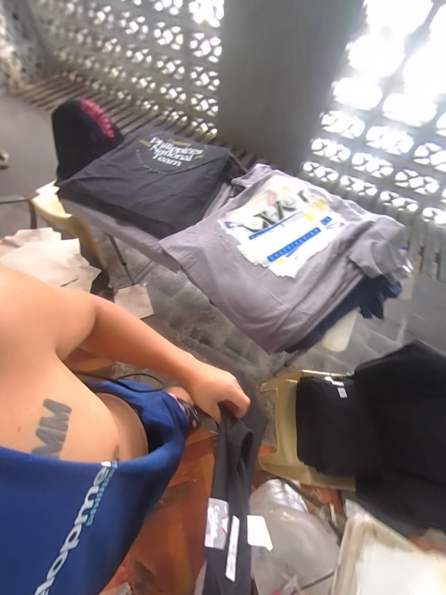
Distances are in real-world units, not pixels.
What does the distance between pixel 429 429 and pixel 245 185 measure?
1104mm

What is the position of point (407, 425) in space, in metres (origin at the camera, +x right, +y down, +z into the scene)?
(0.616, 0.428, 0.760)

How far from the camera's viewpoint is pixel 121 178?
1026mm

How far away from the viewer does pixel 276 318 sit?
0.703m

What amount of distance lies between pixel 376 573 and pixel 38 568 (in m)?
0.653

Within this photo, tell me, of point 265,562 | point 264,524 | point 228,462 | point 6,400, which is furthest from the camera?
point 265,562

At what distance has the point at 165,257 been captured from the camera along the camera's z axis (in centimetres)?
85.5

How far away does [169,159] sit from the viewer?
1.130 m

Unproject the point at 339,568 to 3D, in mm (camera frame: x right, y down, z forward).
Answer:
(251, 581, 488)

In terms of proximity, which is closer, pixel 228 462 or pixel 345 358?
pixel 228 462

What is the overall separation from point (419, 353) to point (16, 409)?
1.041m

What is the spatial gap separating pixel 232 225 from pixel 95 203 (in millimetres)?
561

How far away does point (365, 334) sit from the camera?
1.585 meters

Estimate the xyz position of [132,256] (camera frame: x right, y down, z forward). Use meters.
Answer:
(-0.766, -0.349, 1.935)

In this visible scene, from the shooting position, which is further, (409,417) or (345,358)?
(345,358)

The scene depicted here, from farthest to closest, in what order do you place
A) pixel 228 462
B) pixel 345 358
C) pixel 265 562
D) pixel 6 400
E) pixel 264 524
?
1. pixel 345 358
2. pixel 265 562
3. pixel 228 462
4. pixel 264 524
5. pixel 6 400

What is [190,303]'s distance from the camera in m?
1.651

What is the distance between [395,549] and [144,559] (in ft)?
3.494

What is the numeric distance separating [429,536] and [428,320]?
5.659ft

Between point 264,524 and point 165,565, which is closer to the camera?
point 264,524

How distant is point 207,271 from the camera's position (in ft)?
2.467

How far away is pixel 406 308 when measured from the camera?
6.226ft

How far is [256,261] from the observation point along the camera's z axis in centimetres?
79.7
